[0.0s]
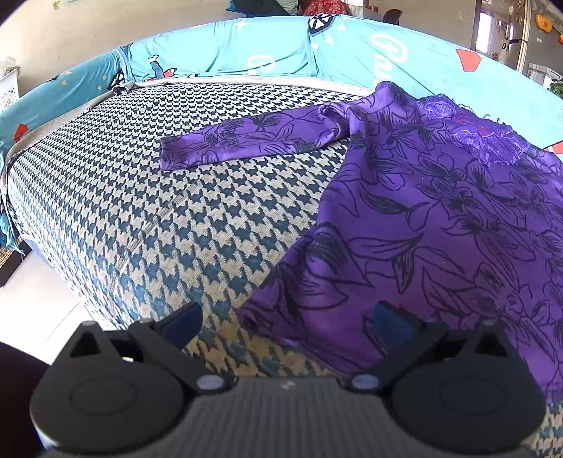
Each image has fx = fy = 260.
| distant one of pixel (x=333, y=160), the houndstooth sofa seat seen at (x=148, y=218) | Pixel (x=333, y=160). |
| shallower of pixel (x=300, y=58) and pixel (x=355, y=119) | Pixel (x=355, y=119). |
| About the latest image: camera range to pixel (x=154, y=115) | 439 millimetres. |
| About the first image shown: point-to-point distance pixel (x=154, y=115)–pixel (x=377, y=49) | 476 millimetres. |
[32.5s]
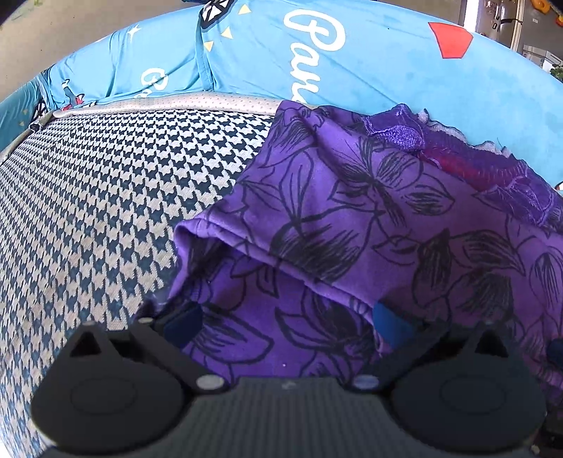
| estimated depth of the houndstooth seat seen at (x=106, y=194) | 239 millimetres. |
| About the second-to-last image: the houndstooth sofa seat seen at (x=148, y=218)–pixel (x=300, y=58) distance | 487 millimetres. |
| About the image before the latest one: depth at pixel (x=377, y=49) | 409 millimetres. |
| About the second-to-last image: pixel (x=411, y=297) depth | 165 millimetres. |
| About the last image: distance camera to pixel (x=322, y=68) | 277 millimetres. |
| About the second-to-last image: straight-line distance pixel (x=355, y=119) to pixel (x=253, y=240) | 218 millimetres. |
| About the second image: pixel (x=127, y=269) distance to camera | 185 millimetres. |
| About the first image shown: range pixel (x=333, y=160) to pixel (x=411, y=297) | 197 millimetres. |
